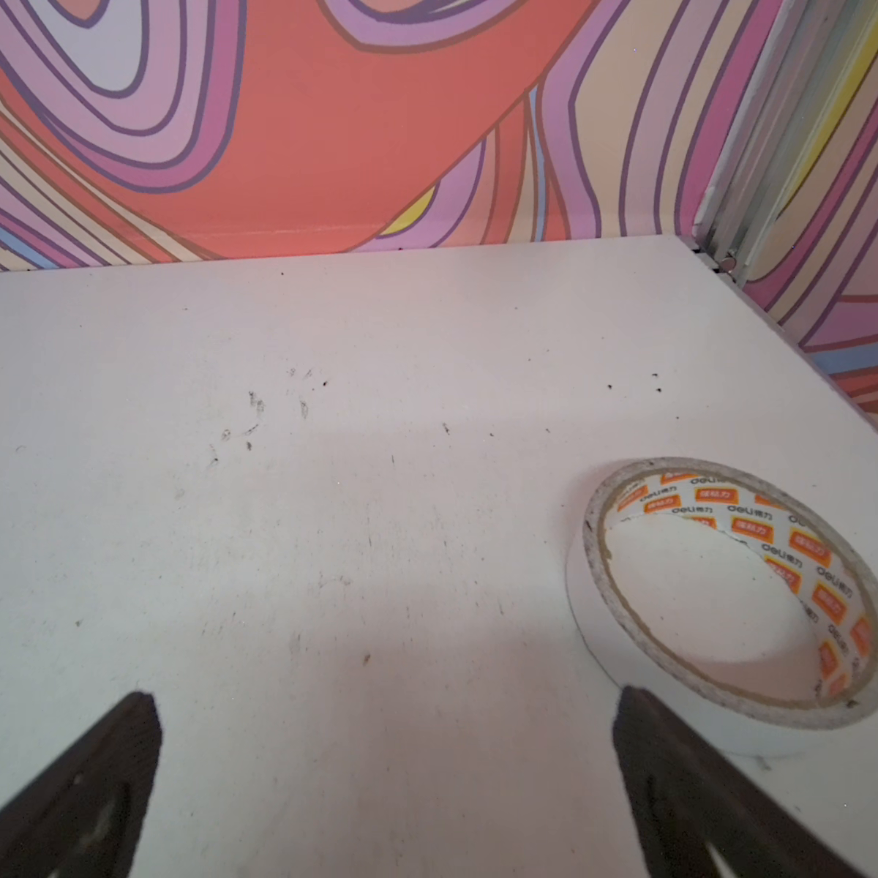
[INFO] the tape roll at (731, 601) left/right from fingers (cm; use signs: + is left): -13
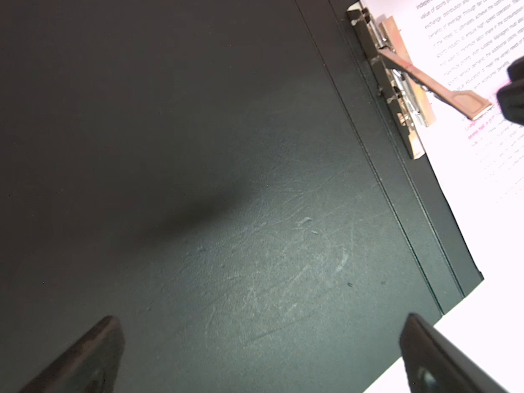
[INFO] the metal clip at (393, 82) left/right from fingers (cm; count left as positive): -9
